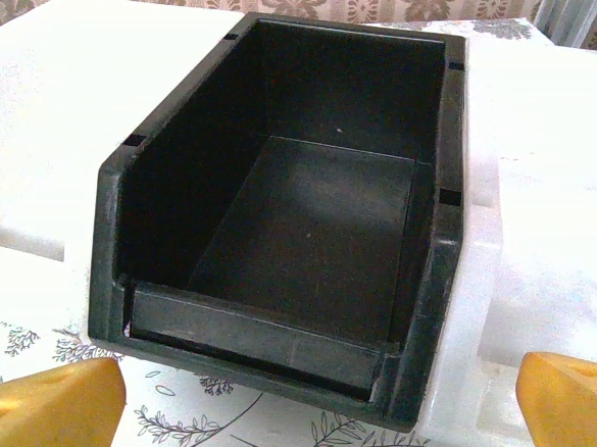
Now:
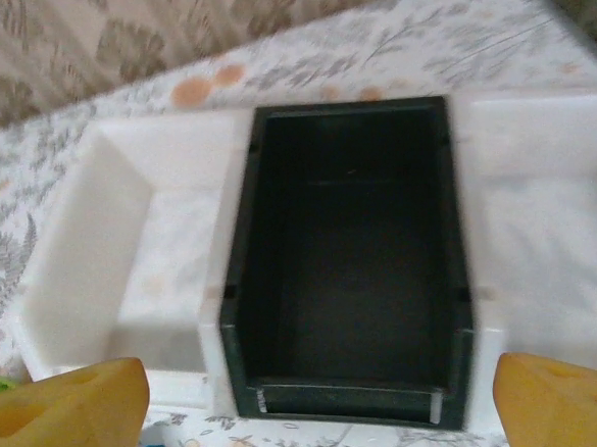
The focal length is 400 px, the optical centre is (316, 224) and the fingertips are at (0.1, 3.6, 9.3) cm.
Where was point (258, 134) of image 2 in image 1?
[240, 27]
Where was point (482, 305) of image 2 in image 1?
[474, 212]
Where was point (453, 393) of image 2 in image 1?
[409, 346]
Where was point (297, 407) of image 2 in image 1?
[176, 339]
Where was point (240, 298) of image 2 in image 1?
[145, 151]
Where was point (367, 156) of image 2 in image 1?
[362, 107]
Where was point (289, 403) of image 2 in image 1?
[165, 329]
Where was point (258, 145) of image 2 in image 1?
[237, 35]
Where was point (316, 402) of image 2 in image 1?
[205, 336]
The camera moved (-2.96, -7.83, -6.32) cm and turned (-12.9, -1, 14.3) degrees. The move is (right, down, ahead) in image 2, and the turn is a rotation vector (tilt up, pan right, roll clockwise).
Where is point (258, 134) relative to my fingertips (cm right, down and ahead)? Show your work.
Same point in image 1: (240, 27)
Lens distortion: small
Corrected for the turn = (240, 27) rotated by (12.9, 1, -14.3) degrees = (171, -69)
Parallax in y = -69 − 134 = -203 px
Pixels from centre = -69 − 224 = -293 px
Depth = (focal length × move down − pixels from centre × move ahead) ÷ parallax = (400 × (-7.83) − (-293) × (-6.32)) ÷ (-203) = (-3132 − 1851.76) ÷ (-203) = -4983.76 ÷ (-203) = 24.6 cm
Right of the camera = (x − centre x) × depth ÷ focal length = (258 − 316) × 24.6 ÷ 400 = -3.6 cm
Down from the camera = (y − centre y) × depth ÷ focal length = (134 − 224) × 24.6 ÷ 400 = -5.5 cm
Offset = (right, down, depth) − fingertips = (-3.6, -5.5, 24.6) − (0.1, 3.6, 9.3) = (-3.7, -9.1, 15.3) cm
Between the fingers? no
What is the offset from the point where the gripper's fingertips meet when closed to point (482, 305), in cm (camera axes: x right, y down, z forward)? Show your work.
Same point in image 1: (474, 212)
Lens distortion: small
Corrected for the turn = (474, 212) rotated by (12.9, 1, -14.3) degrees = (469, 78)
Parallax in y = 78 − 305 = -227 px
Pixels from centre = 78 − 224 = -146 px
Depth = (focal length × move down − pixels from centre × move ahead) ÷ parallax = (400 × (-7.83) − (-146) × (-6.32)) ÷ (-227) = (-3132 − 922.72) ÷ (-227) = -4054.72 ÷ (-227) = 17.9 cm
Right of the camera = (x − centre x) × depth ÷ focal length = (482 − 316) × 17.9 ÷ 400 = 7.4 cm
Down from the camera = (y − centre y) × depth ÷ focal length = (305 − 224) × 17.9 ÷ 400 = 3.6 cm
Offset = (right, down, depth) − fingertips = (7.4, 3.6, 17.9) − (0.1, 3.6, 9.3) = (7.3, 0.0, 8.6) cm
Between the fingers? no
